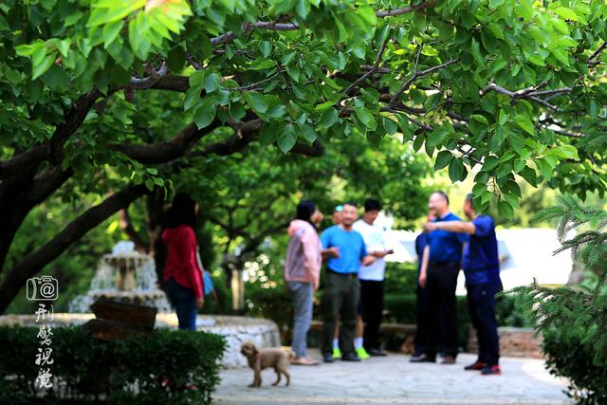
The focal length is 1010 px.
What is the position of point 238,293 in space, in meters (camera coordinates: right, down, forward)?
(-1.07, 1.50, 16.67)

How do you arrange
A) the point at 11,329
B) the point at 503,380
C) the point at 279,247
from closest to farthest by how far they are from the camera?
the point at 11,329
the point at 503,380
the point at 279,247

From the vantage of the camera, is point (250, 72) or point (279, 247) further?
point (279, 247)

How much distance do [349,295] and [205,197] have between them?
10.7 feet

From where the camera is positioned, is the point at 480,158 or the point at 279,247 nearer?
the point at 480,158

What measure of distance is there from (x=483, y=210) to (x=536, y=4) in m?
1.83

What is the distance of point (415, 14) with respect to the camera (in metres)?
4.69

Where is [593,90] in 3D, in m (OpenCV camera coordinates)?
(1.84, -0.71, 6.45)

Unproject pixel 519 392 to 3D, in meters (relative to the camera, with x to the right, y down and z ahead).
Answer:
(2.17, 1.91, 10.20)

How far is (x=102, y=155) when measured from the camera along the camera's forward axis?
7270mm

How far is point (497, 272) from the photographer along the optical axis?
452 inches

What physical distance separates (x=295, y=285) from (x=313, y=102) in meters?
7.07

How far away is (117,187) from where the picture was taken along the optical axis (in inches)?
472

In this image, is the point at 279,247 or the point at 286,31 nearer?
the point at 286,31

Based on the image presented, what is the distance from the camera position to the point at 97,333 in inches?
316

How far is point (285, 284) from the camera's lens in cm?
1212

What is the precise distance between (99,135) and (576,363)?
13.9 ft

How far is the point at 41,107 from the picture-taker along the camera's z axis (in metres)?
6.23

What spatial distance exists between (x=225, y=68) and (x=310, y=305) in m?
5.91

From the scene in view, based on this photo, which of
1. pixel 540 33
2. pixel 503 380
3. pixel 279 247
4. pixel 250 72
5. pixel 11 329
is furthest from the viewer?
pixel 279 247

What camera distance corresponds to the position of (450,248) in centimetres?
1230

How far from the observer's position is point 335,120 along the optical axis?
495 cm

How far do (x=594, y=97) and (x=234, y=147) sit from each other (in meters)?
3.00
